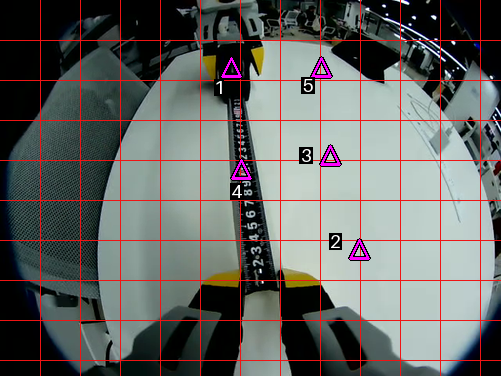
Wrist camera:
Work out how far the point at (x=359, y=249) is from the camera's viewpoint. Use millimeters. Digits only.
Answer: 130
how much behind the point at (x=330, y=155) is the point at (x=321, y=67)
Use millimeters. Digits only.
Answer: 122
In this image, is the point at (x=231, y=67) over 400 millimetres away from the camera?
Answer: no
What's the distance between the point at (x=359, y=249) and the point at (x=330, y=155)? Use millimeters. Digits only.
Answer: 109
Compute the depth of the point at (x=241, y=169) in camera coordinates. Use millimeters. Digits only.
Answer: 156
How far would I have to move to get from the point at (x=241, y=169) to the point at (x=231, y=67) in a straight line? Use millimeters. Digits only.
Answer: 142
